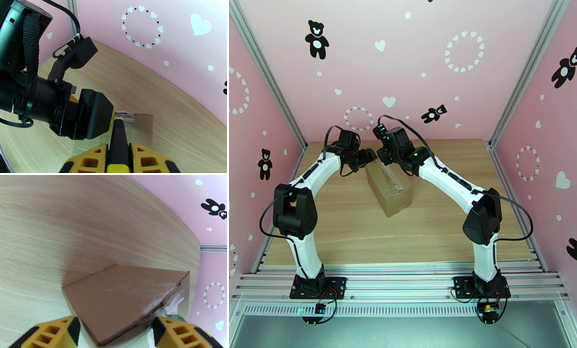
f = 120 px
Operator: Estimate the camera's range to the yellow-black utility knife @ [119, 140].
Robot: About 8.3 cm
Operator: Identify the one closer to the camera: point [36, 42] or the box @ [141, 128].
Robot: Point [36, 42]
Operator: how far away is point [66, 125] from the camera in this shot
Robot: About 12.0 cm
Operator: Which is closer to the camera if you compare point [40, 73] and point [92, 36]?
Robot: Point [40, 73]
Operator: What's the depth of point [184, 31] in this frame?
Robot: About 28.1 cm
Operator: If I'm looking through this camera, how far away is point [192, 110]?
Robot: About 39.0 cm
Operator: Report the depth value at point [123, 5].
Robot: About 34.1 cm
